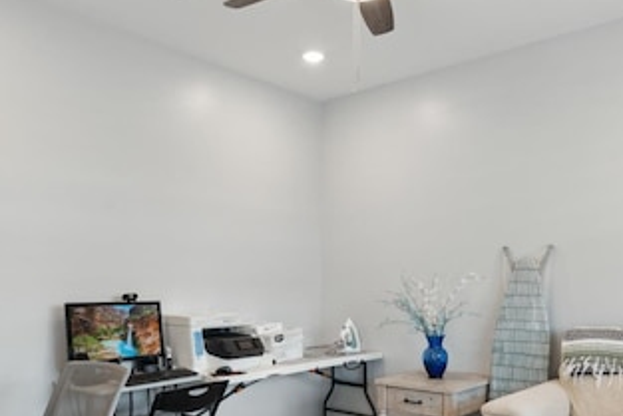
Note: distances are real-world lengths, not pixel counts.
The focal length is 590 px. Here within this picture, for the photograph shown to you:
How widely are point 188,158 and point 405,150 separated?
1544 mm

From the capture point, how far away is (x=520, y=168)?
12.2 feet

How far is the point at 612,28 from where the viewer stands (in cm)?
342

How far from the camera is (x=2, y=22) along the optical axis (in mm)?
3253

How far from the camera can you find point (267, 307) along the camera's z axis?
14.3 ft

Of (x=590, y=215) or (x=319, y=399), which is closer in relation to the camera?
(x=590, y=215)

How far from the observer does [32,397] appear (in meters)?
3.08

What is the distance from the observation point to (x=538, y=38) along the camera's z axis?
3.68 m

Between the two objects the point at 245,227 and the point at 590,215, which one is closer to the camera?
the point at 590,215

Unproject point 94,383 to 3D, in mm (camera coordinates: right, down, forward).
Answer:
(-865, 710, 2338)

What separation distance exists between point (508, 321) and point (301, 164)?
2083 mm

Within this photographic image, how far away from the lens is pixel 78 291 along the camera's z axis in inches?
132

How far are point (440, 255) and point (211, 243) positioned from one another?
1587 millimetres

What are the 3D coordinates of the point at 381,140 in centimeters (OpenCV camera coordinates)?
(54, -49, 452)

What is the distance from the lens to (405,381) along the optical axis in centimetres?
348

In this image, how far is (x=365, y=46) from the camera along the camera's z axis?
3860mm

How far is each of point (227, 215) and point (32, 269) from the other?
4.49ft

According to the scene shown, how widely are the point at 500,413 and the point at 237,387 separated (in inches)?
60.2

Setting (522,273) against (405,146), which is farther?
(405,146)

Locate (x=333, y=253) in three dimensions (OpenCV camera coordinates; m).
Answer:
(0.19, 0.39, 4.74)

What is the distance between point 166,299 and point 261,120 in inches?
60.7
